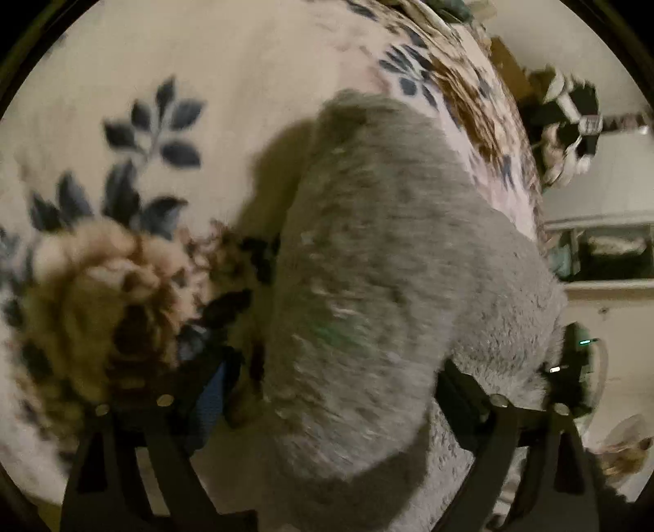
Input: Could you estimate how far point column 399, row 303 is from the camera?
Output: about 7.7 cm
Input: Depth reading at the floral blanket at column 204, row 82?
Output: about 8.5 cm
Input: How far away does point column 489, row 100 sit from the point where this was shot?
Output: about 25.2 cm
